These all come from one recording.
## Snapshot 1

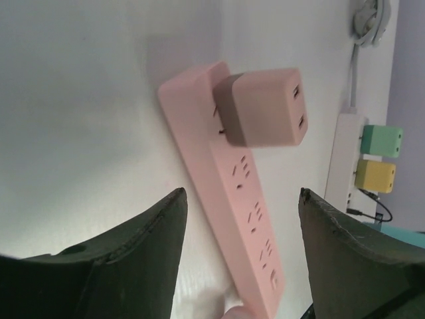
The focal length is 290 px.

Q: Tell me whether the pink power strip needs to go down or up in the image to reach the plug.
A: Up
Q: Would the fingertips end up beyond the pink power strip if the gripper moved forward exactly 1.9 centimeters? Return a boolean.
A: False
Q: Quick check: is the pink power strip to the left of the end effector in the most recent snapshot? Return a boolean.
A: True
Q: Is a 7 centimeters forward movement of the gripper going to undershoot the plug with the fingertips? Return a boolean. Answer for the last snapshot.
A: False
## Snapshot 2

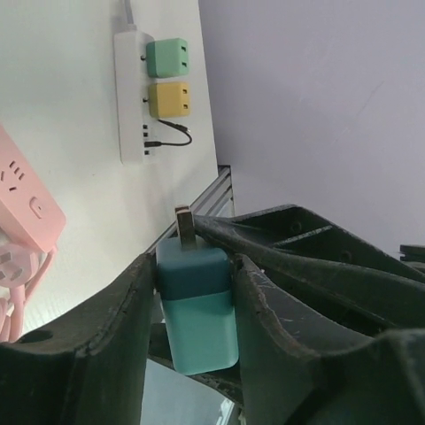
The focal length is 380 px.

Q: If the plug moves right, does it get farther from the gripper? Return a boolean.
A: False
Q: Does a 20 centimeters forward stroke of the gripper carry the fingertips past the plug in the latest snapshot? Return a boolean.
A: False
